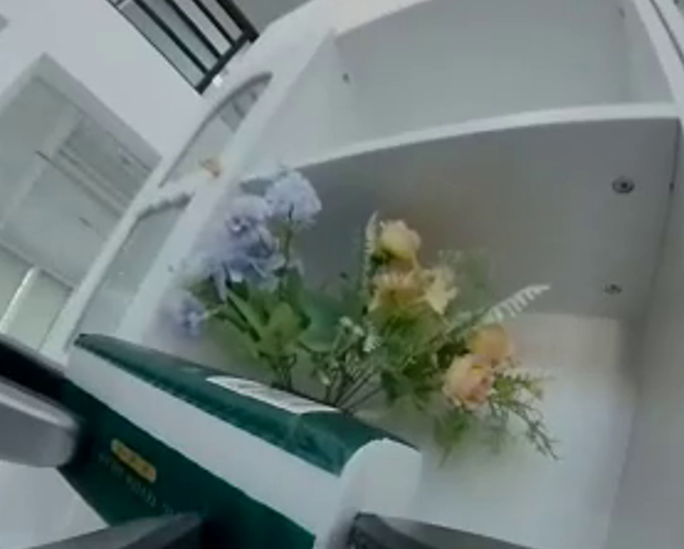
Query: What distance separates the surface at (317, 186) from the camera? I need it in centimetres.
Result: around 36.6cm
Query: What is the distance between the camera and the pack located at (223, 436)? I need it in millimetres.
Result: around 97mm
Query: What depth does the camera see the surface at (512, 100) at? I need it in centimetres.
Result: around 54.2cm
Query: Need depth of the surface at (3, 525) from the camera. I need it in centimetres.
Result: around 34.0cm
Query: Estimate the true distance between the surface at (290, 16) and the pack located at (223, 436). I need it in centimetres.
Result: around 284.4cm
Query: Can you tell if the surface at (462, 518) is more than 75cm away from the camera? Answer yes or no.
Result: no
